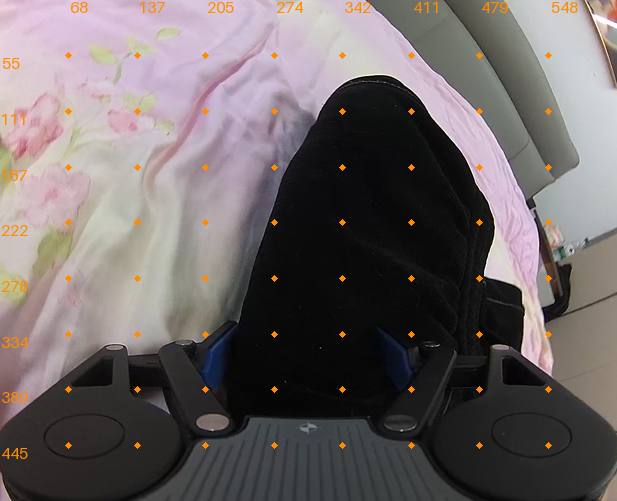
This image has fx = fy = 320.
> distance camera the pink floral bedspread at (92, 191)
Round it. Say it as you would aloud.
eleven centimetres
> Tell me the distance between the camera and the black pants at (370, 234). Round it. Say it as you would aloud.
fifteen centimetres
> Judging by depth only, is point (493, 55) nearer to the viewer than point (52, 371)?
no
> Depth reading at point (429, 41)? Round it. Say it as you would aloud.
eighty-eight centimetres
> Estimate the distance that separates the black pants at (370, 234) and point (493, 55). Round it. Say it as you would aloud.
one hundred twenty-five centimetres
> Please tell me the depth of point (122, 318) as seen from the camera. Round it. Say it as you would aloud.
eleven centimetres
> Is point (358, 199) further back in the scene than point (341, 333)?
yes
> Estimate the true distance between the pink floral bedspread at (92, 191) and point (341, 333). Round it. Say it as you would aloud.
thirteen centimetres
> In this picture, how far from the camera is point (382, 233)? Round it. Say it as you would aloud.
fifteen centimetres
